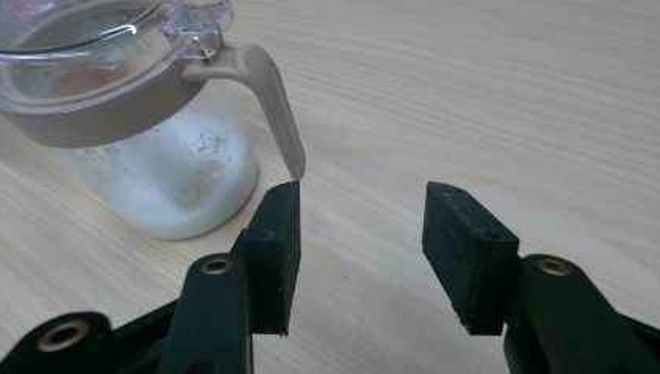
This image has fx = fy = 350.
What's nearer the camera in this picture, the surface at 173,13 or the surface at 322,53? The surface at 173,13.
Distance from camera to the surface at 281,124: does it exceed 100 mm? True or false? True.
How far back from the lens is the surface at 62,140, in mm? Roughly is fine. 119 mm.
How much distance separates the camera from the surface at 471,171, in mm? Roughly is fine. 192 mm.
